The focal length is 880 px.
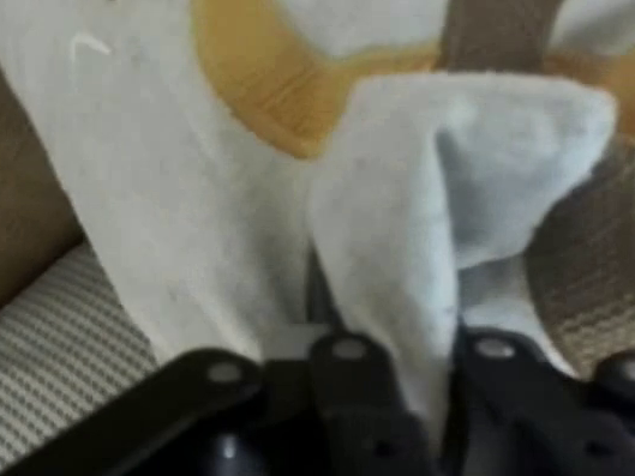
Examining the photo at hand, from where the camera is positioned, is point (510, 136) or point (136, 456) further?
point (510, 136)

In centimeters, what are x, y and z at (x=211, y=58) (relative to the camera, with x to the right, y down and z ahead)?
(-2.2, -3.7, 17.9)

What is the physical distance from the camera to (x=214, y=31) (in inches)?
7.08

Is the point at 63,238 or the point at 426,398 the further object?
the point at 63,238

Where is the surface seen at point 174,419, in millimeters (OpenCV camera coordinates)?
(-18, 23, 109)

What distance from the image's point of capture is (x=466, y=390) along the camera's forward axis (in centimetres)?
12.4

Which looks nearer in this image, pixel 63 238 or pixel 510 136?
pixel 510 136

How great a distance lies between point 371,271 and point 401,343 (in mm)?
13

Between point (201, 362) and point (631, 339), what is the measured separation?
7.1 centimetres

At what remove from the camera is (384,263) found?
14.4 cm

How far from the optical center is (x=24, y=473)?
9.7cm

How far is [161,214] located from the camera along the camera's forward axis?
0.19 meters

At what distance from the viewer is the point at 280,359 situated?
0.14m

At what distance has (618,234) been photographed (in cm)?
14.9

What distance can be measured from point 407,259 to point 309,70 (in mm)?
48

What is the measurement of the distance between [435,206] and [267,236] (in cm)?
3.7

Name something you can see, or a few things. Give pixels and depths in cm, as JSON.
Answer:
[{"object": "pillow", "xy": [173, 157], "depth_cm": 18.4}]

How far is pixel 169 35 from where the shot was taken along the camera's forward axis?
18.6 centimetres
